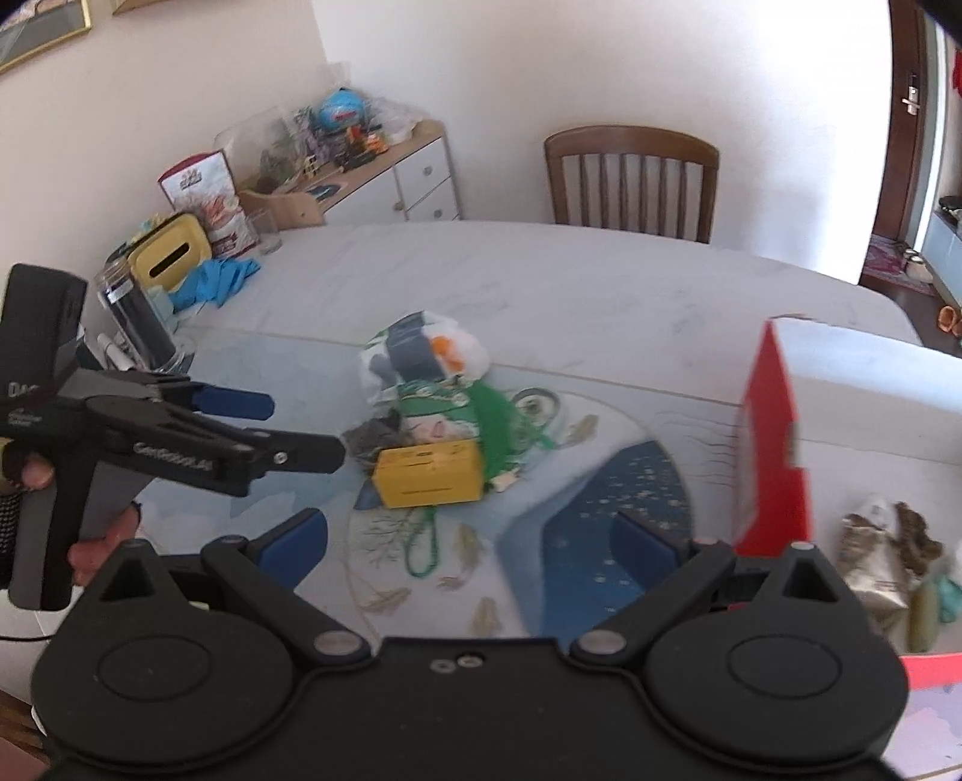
Q: Would the yellow tissue holder at (x=172, y=259) get closer to the centre if the camera's view shifted right?
A: no
B: yes
A: A
Q: Suppose the yellow tissue holder at (x=172, y=259) gets flicked horizontally so it crosses the whole picture before leaving. Does it go right or left?
A: right
B: left
A: A
